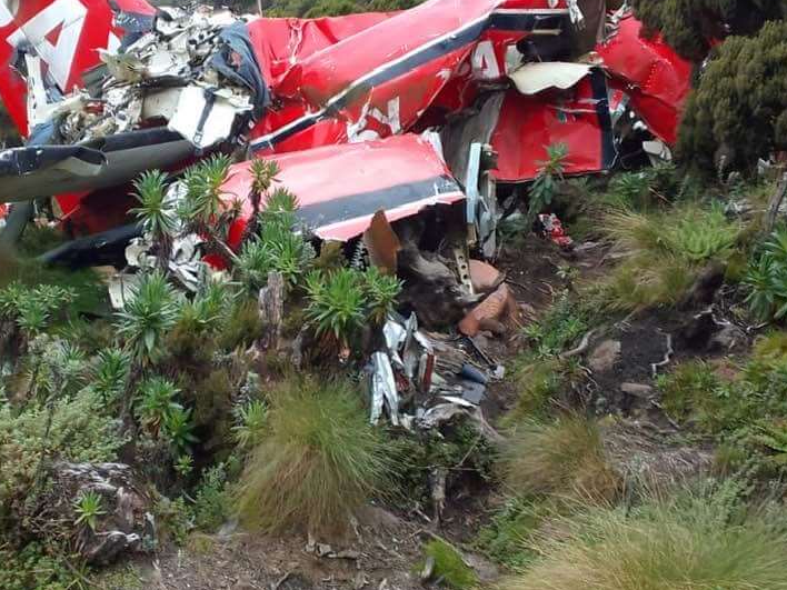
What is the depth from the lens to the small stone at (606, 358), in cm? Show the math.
Edge pixels: (604, 340), (604, 373)
Actual size parallel to the image plane ~ 21.3 cm
Apparent size = 373 - 340 = 33 px
Focal length ~ 850 px
Depth = focal length * actual size / apparent size = 850 * 21.3 / 33 = 548.6 cm
